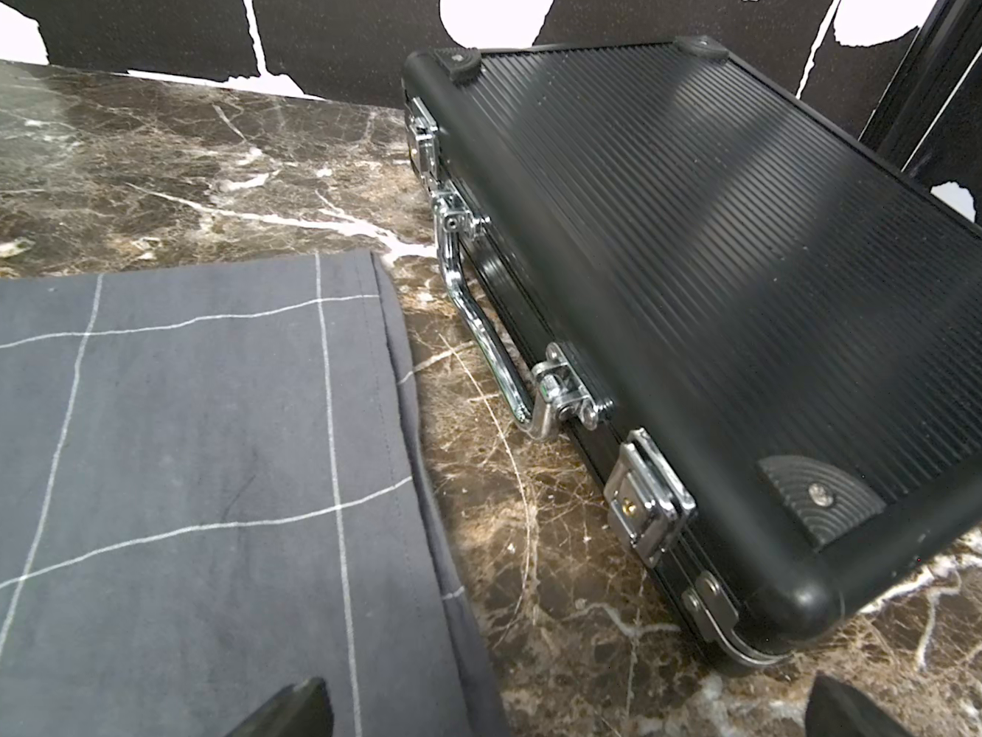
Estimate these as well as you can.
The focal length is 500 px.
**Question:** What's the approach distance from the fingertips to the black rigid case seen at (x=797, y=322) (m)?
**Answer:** 0.104

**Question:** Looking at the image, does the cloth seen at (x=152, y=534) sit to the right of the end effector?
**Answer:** no

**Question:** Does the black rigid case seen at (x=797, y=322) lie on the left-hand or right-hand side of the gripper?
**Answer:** right

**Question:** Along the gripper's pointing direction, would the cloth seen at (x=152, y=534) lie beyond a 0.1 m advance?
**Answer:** no

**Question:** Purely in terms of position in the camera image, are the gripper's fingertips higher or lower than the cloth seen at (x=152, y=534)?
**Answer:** lower

